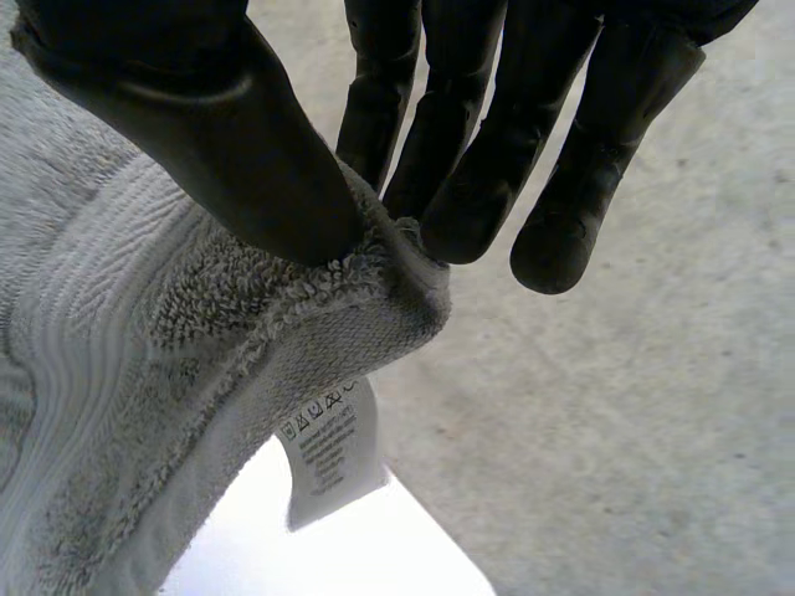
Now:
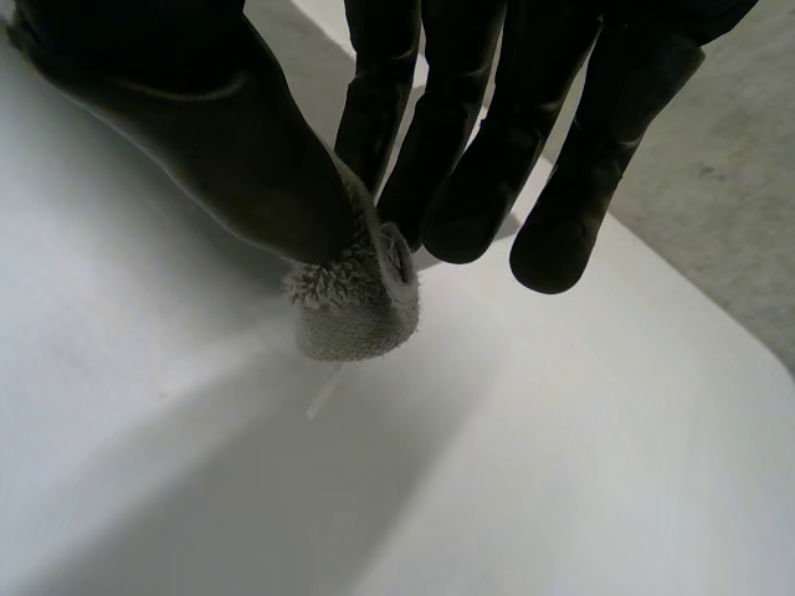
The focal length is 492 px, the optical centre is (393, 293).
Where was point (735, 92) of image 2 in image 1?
[456, 380]
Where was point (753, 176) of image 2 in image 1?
[470, 442]
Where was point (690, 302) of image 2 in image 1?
[422, 543]
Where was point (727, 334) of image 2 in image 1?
[448, 572]
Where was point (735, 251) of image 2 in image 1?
[462, 496]
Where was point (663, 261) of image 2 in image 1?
[411, 500]
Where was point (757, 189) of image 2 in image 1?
[472, 451]
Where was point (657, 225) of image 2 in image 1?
[409, 467]
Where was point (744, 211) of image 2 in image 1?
[466, 466]
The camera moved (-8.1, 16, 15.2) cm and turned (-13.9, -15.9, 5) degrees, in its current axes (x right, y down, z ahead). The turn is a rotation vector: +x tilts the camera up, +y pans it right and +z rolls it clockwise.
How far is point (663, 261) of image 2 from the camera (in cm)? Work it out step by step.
Same point in image 1: (411, 500)
Lens distortion: small
Corrected for the turn = (411, 500) rotated by (13.9, 15.9, -5) degrees = (560, 369)
Disparity in y = 369 - 261 = 108 px
Pixels from centre = 369 - 293 = 76 px
Depth = (focal length × move down - pixels from centre × move ahead) / disparity = (492 × 16 - 76 × 15.2) / 108 = (7872 - 1155.2) / 108 = 6716.8 / 108 = 62.2 cm
